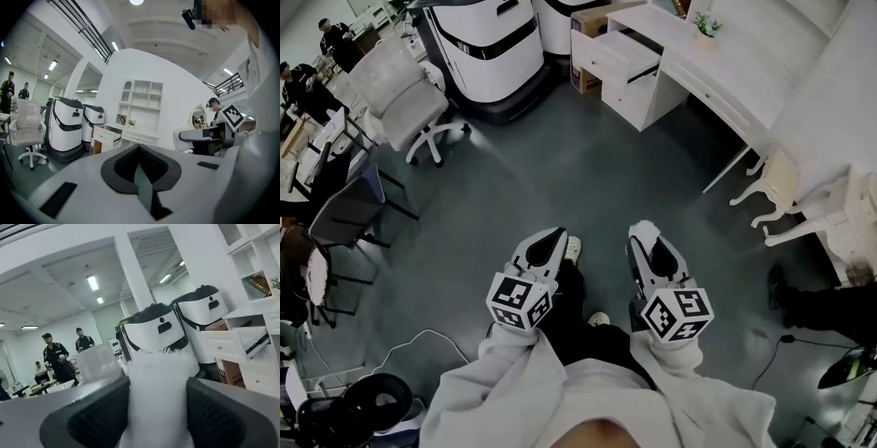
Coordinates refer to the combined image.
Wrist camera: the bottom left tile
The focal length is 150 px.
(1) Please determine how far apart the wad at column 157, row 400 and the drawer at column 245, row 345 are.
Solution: 910 mm
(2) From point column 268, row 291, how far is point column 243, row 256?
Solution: 474 mm
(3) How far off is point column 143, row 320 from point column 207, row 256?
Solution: 1266 mm
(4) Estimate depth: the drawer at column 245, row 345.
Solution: 787 mm
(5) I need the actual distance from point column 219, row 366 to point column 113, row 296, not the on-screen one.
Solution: 4872 mm
